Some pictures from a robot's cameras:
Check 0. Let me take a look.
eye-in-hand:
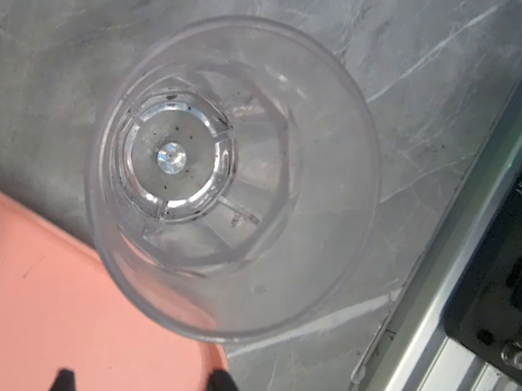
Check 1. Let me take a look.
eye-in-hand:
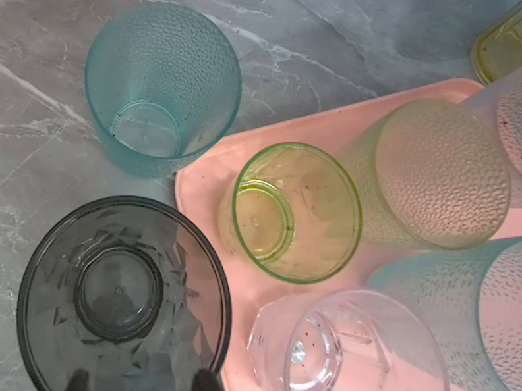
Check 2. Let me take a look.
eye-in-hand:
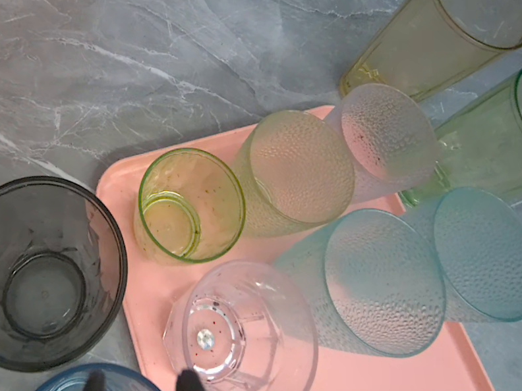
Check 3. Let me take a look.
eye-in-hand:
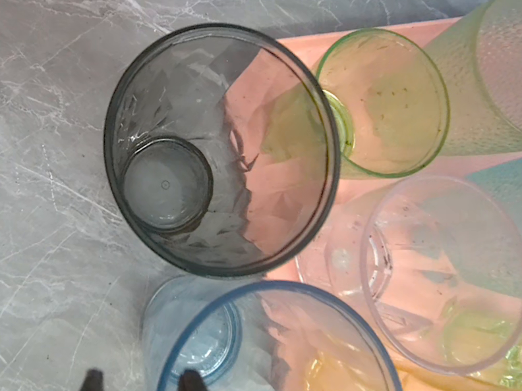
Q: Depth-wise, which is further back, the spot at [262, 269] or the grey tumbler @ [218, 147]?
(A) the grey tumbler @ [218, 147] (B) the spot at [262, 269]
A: (A)
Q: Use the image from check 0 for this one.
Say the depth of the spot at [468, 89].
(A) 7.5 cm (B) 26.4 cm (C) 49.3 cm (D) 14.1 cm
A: (B)
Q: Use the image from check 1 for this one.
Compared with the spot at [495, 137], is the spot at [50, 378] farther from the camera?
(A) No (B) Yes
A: (A)
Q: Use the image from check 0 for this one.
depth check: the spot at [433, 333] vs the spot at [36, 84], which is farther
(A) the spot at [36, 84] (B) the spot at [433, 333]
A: (B)
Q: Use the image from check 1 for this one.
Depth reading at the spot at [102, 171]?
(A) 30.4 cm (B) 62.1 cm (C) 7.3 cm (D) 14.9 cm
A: (A)
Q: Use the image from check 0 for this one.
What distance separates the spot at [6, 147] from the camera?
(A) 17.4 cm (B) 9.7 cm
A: (A)
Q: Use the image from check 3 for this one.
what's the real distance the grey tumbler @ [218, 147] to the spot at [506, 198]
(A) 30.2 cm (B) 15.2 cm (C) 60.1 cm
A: (B)
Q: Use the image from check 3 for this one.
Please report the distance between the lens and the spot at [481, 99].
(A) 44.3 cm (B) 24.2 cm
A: (B)
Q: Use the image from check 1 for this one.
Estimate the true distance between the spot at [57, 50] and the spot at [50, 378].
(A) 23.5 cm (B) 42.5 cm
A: (A)
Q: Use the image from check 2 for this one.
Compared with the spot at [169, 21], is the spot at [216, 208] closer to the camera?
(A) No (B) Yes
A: (B)
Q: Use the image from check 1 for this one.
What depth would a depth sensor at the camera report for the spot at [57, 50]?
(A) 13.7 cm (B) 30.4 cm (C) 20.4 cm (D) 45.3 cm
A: (B)
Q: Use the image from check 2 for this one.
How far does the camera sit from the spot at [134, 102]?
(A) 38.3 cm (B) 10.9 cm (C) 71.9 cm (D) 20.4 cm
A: (A)
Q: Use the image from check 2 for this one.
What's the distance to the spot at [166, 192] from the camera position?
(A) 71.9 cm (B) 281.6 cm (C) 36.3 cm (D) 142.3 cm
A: (C)
